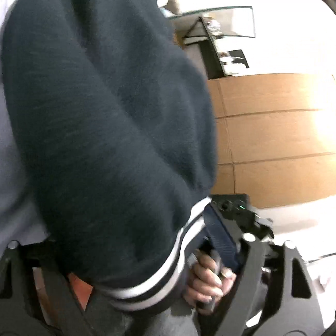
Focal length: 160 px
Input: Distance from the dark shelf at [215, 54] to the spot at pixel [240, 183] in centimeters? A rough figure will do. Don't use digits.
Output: One hundred twenty-eight centimetres
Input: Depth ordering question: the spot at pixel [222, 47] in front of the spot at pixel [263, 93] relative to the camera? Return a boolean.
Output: False
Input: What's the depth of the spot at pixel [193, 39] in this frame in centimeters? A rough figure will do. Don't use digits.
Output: One hundred sixty-seven centimetres
